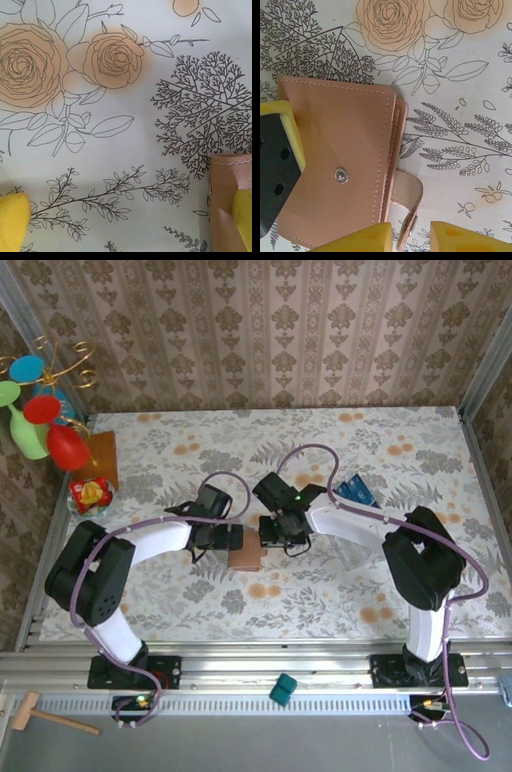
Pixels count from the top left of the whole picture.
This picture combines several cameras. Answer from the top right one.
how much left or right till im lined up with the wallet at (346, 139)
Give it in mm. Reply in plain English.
Lining my fingers up with the wallet at (346, 139) takes a sideways move of 34 millimetres to the left.

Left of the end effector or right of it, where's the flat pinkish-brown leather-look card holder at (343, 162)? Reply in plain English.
To reach the flat pinkish-brown leather-look card holder at (343, 162), the hand has to go left.

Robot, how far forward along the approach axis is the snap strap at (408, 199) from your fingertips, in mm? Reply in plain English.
Ignoring sideways offset, the snap strap at (408, 199) is ahead of the fingertips along the tool axis by 44 millimetres.

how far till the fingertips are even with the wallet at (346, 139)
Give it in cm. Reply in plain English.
Along the gripper's pointing direction, the wallet at (346, 139) lies ahead of the fingertips by 4.8 centimetres.

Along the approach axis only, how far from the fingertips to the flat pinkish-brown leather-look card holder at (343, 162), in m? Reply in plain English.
The remaining forward travel before the fingers are even with the flat pinkish-brown leather-look card holder at (343, 162) is 0.045 metres.

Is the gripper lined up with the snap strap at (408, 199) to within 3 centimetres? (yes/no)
yes

